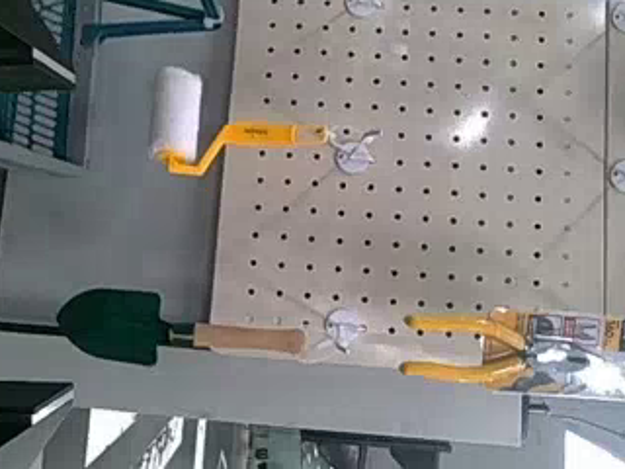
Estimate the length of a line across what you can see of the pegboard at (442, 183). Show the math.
Physical span ≈ 39.4 cm
Edge pixels: (223, 183), (602, 183)
Span in the image = 602 − 223 = 379 px
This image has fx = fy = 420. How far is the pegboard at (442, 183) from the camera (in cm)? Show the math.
Depth = focal length × physical span / span in the image = 420 × 39.4 / 379 = 43.7 cm
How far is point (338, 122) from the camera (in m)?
0.45
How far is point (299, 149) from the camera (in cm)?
44.7
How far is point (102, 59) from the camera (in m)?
0.50
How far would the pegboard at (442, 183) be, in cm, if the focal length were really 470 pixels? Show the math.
Depth = focal length × physical span / span in the image = 470 × 39.4 / 379 = 48.9 cm
